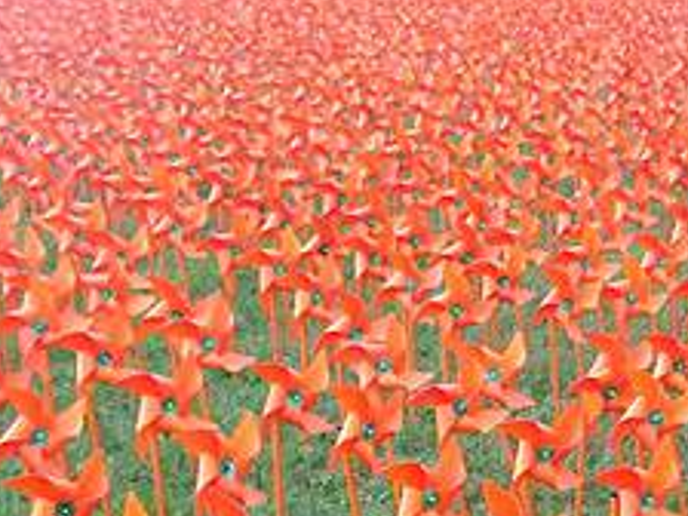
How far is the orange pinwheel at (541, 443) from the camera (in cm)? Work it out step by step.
Edge pixels: (568, 406), (567, 490)
Actual size ≈ 16.7 cm
Apparent size = √((568 - 567)² + (490 - 406)²) = 84 px
Focal length ≈ 1520 px
Depth = focal length × actual size / apparent size = 1520 × 16.7 / 84 = 302.2 cm
